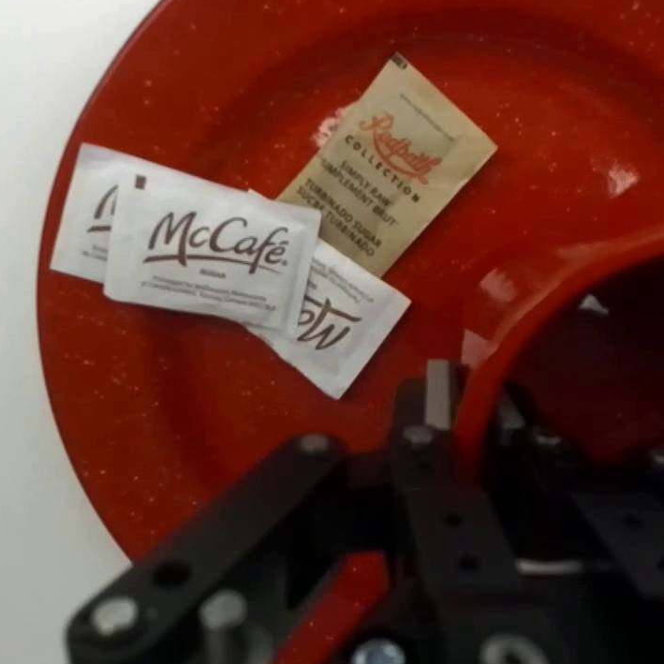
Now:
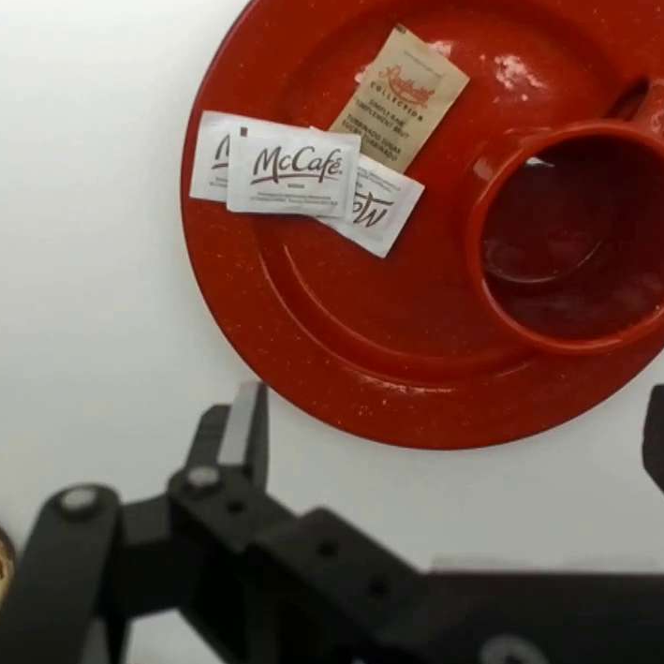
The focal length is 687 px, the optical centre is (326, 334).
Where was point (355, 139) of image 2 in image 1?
[313, 216]
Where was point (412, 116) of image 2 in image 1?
[403, 194]
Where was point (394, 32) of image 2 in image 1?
[390, 65]
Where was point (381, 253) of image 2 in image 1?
[335, 391]
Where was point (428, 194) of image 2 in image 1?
[415, 313]
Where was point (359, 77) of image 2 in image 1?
[329, 125]
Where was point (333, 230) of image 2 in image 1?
[267, 347]
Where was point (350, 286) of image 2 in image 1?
[286, 433]
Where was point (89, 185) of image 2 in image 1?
out of view
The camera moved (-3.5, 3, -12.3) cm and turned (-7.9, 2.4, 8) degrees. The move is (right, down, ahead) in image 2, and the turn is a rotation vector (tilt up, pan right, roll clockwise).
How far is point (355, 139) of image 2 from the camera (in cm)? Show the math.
Match in image 1: (313, 216)
Lens distortion: small
With the camera's turn undone = (313, 216) rotated by (7.9, -2.4, -8) degrees = (260, 121)
Parallax in x = 260 - 355 = -95 px
Pixels from centre = 260 - 326 = -66 px
Depth = (focal length · move right - pixels from centre · move ahead) / parallax = (687 · (-3.5) - (-66) · (-12.3)) / (-95) = (-2404.5 - 811.8) / (-95) = -3216.3 / (-95) = 33.9 cm
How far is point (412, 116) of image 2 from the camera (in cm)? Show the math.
Match in image 1: (403, 194)
Lens distortion: small
With the camera's turn undone = (403, 194) rotated by (7.9, -2.4, -8) degrees = (349, 85)
Parallax in x = 349 - 412 = -63 px
Pixels from centre = 349 - 326 = 23 px
Depth = (focal length · move right - pixels from centre · move ahead) / parallax = (687 · (-3.5) - 23 · (-12.3)) / (-63) = (-2404.5 - (-282.9)) / (-63) = -2121.6 / (-63) = 33.7 cm
